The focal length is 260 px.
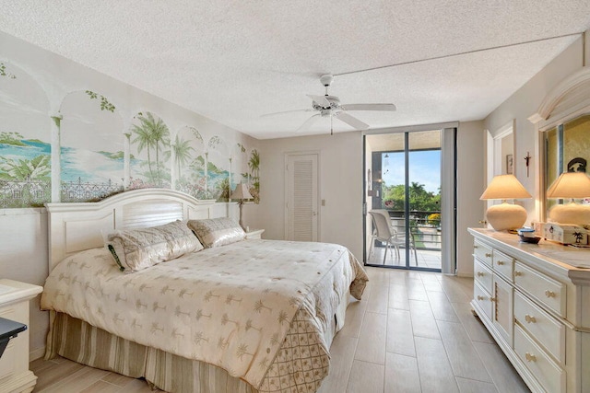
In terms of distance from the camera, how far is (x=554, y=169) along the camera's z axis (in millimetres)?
2049

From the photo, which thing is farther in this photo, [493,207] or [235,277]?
[493,207]

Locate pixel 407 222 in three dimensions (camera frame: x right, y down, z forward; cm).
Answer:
(197, 45, 451)

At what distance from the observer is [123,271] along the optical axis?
192cm

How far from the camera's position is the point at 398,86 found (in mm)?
2721

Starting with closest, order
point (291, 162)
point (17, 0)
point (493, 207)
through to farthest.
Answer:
point (17, 0)
point (493, 207)
point (291, 162)

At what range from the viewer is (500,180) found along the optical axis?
7.97 feet

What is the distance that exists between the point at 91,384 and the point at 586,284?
9.41 feet

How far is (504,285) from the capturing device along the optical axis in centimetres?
196

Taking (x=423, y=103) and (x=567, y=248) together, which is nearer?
(x=567, y=248)

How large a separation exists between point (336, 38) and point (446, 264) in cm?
385

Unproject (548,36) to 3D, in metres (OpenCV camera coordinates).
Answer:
(1.79, -1.13, 1.83)

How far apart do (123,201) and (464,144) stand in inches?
183

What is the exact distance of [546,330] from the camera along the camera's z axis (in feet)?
4.69

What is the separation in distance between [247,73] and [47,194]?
1.93 metres

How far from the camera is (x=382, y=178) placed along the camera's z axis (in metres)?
4.69

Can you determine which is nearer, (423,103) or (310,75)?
(310,75)

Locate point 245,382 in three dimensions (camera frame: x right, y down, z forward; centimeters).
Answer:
(-27, 103, 143)

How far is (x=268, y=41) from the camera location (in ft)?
6.25

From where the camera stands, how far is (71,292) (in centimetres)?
188

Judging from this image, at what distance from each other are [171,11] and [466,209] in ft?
14.5

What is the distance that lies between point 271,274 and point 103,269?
1.25 metres

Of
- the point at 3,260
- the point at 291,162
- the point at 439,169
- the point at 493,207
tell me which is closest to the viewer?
the point at 3,260
